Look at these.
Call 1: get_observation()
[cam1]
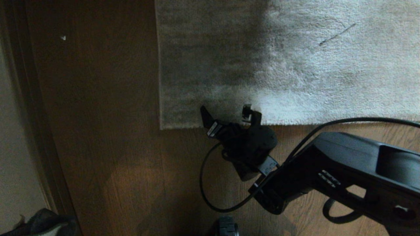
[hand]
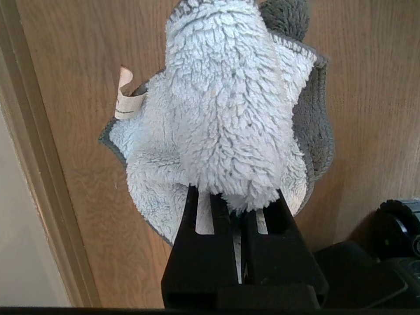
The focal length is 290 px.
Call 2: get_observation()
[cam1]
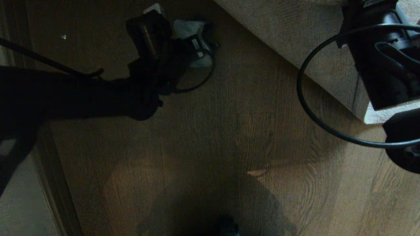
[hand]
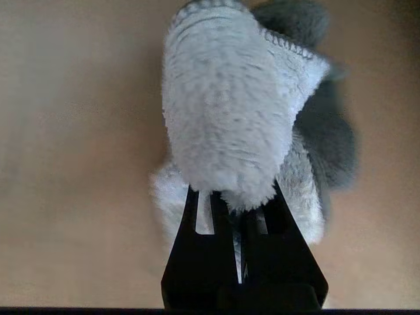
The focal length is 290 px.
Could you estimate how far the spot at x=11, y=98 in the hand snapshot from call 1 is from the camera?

approximately 0.389 metres

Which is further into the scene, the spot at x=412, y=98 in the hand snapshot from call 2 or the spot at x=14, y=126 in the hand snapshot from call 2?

the spot at x=412, y=98 in the hand snapshot from call 2

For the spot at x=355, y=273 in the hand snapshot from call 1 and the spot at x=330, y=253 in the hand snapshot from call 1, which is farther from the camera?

the spot at x=330, y=253 in the hand snapshot from call 1

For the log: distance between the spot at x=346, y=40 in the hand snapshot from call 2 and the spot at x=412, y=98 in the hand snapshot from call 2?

approximately 0.074 metres

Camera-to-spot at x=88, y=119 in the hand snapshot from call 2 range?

approximately 0.164 metres

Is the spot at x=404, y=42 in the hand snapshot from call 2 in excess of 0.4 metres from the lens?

no

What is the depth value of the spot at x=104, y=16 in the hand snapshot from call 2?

approximately 0.156 metres

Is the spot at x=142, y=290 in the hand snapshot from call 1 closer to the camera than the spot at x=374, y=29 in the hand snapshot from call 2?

no

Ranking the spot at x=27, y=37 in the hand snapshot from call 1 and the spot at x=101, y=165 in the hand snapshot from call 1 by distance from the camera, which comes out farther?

the spot at x=101, y=165 in the hand snapshot from call 1

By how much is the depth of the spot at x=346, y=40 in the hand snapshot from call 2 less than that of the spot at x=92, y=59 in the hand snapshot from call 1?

0.217 metres

